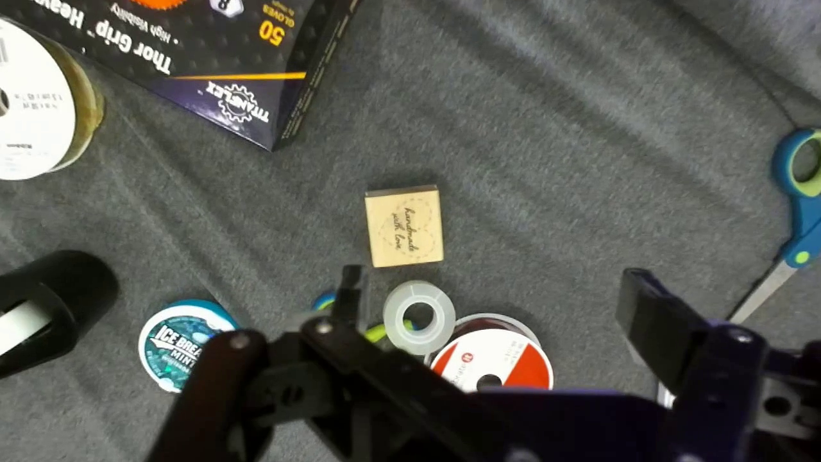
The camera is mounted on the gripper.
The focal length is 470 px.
Moving sideways, through which edge could the mint tin seen at [169, 339] leave the frame after the shorter trip: left or right?
(A) right
(B) left
(B) left
If the gripper is at the image centre, which way, left or right, must it move in the image to reach the black box seen at [237, 58]?
(A) right
(B) left
(B) left
